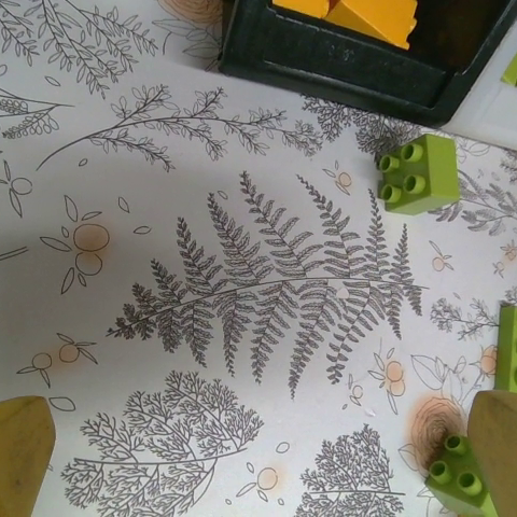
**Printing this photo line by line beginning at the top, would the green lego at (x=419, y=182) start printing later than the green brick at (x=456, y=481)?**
No.

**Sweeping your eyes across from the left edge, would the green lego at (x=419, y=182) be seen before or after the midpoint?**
After.

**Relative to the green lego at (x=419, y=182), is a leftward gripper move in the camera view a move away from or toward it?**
Away from.

